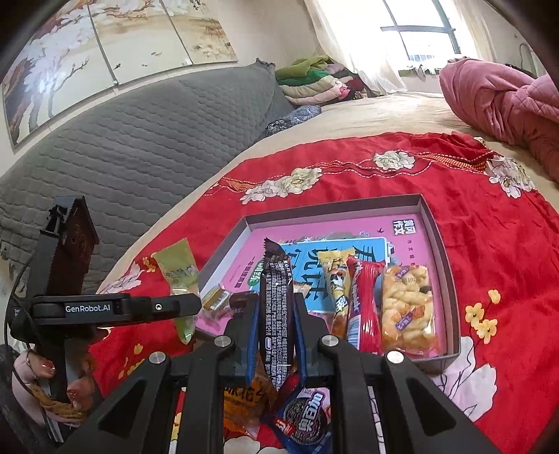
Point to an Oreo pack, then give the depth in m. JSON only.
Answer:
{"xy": [307, 423], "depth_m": 0.115}

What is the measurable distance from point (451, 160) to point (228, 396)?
0.513 meters

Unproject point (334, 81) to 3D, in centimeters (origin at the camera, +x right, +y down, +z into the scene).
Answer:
(48.4, -138.4, 138.1)

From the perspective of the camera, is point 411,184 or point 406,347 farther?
point 411,184

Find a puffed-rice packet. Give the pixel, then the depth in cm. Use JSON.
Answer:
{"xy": [407, 307], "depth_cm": 14.2}

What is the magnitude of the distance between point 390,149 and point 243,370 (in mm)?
518

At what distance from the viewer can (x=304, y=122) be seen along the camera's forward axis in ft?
3.661

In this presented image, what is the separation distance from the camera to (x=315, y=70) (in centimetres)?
134.6

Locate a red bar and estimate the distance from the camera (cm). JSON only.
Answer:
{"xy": [363, 304], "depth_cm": 14.7}

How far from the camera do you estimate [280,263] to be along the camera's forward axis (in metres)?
0.116

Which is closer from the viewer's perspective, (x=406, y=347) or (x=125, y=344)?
(x=406, y=347)

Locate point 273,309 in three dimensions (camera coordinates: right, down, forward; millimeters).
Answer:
(-2, 32, 101)

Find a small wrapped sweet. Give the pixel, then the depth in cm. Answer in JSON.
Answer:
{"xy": [217, 297], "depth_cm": 24.8}

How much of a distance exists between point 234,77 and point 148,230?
1141 millimetres

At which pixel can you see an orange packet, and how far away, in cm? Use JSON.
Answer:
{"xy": [245, 398], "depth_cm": 13.6}

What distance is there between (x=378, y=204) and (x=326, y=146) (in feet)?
1.206

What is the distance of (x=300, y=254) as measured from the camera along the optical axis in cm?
29.0

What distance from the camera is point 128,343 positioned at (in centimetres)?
24.9

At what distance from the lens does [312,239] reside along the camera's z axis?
305 millimetres

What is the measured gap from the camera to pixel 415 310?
13.5cm

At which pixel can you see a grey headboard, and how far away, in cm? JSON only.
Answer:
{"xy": [122, 147], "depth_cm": 57.4}

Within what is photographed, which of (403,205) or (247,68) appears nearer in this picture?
(403,205)

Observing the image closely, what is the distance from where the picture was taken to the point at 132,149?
0.605m
